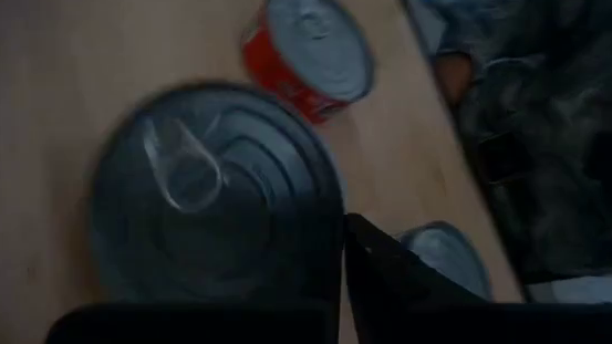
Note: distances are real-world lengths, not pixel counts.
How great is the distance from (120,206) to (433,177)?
247mm

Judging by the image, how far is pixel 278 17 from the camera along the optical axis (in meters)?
0.200

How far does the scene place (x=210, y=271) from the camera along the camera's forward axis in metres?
0.117

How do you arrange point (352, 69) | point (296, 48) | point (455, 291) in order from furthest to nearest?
point (352, 69) > point (296, 48) > point (455, 291)

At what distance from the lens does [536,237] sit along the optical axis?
673 millimetres

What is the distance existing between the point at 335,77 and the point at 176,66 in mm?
90

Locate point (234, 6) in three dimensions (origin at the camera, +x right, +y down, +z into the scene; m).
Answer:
(-0.045, -0.103, 0.222)

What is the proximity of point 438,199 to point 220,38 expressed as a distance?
0.678ft

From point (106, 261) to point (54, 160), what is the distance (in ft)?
0.164

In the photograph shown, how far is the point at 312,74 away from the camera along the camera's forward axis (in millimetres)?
204

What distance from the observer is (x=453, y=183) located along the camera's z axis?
1.043ft

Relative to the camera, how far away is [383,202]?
24.8 cm

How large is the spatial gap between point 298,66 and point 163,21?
0.074 meters

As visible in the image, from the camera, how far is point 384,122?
0.923 feet

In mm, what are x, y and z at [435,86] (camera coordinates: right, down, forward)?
(132, -87, 360)

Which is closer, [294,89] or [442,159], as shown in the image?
[294,89]

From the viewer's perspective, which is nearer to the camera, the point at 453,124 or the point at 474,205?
the point at 474,205

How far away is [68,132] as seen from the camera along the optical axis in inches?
5.60

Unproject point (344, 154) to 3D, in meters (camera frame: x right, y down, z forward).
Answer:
(0.026, -0.012, 0.239)

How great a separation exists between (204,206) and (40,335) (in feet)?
0.229

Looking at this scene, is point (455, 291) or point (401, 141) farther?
point (401, 141)

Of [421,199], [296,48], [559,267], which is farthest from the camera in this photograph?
[559,267]

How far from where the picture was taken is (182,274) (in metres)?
0.116
